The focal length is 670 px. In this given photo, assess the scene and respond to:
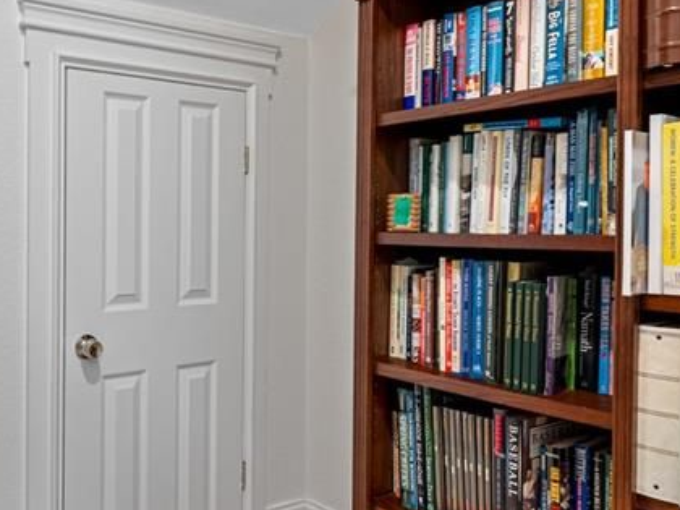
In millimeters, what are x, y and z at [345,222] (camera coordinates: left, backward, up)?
(9, -2461, 120)

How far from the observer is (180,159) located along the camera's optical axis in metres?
2.15

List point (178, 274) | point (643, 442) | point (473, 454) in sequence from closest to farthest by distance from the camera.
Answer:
point (643, 442)
point (473, 454)
point (178, 274)

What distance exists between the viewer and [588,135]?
1635 mm

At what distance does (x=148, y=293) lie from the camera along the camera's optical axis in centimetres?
210

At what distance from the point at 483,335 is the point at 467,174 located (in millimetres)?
400

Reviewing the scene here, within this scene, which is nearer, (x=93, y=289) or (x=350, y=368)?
(x=93, y=289)

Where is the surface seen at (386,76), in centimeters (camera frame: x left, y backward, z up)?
(-10, -186, 48)

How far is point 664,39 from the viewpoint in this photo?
140 centimetres

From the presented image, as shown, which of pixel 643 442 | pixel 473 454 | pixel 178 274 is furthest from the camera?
pixel 178 274

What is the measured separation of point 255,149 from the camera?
2.37 m

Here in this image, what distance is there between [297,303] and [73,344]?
0.91 meters

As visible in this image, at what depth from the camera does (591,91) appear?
1533 mm

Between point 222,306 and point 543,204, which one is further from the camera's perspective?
point 222,306

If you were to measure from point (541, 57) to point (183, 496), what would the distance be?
5.53 feet

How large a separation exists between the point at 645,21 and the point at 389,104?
0.62 m

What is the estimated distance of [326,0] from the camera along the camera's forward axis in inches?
95.6

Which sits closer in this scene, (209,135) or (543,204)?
(543,204)

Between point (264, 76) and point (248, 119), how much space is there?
17cm

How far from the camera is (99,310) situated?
1973mm

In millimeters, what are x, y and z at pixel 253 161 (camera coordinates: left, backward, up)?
(323, -2363, 336)

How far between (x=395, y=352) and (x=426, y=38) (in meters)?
0.84

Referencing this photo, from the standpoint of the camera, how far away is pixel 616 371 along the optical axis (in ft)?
4.89
